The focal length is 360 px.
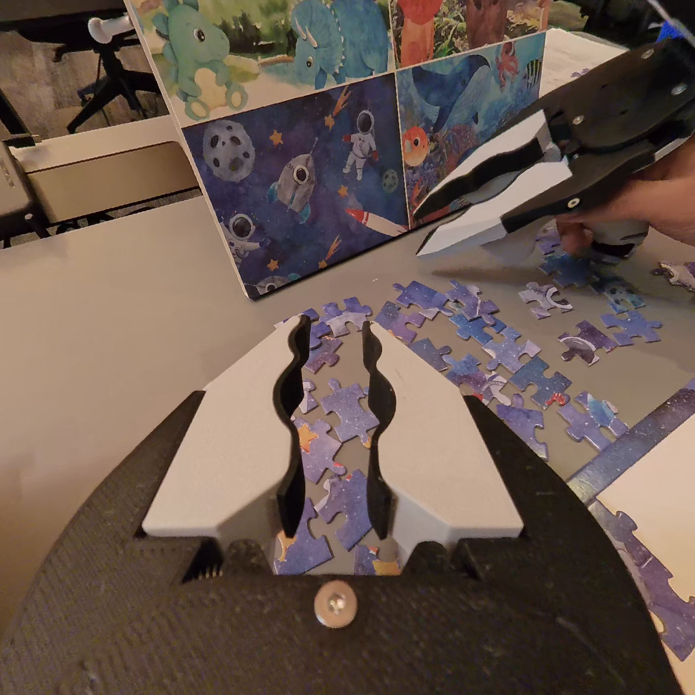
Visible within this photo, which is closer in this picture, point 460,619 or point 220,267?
point 460,619

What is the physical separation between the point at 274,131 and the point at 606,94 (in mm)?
190

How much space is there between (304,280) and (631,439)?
23.9cm

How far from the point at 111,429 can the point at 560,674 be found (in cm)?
23.5

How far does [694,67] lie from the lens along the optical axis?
17.9 cm

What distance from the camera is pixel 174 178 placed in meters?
0.361

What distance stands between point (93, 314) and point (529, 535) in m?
0.299

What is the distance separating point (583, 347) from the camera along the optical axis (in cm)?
25.1

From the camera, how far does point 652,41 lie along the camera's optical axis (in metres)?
1.653

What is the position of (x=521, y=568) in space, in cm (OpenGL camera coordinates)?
(2.8, -3.6, -5.7)

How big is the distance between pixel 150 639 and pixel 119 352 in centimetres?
23.8

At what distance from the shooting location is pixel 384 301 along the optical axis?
27.3 cm

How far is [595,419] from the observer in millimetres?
220

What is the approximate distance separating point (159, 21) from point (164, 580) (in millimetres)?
242

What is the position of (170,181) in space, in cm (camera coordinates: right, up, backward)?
(-17.7, 16.5, -36.0)

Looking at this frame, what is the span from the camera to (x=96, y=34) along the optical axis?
19.8 centimetres

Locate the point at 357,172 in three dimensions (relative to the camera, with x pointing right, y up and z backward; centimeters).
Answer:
(0.7, 12.8, -26.8)

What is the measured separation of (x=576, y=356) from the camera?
24.6cm

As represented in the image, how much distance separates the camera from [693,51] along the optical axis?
7.16 inches
